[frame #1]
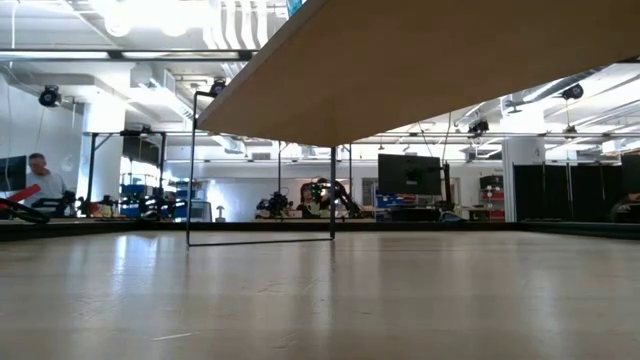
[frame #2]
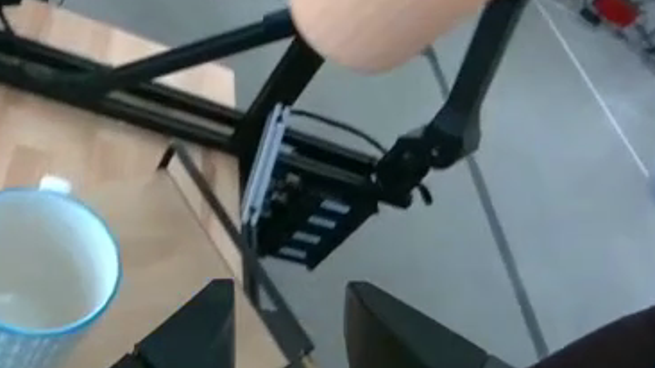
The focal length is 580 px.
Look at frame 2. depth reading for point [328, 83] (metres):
2.81
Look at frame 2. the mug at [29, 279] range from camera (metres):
0.33
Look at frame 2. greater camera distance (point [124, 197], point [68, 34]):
point [68, 34]
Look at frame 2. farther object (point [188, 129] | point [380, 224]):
point [380, 224]
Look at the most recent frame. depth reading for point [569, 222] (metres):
3.28
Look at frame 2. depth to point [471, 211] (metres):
2.80
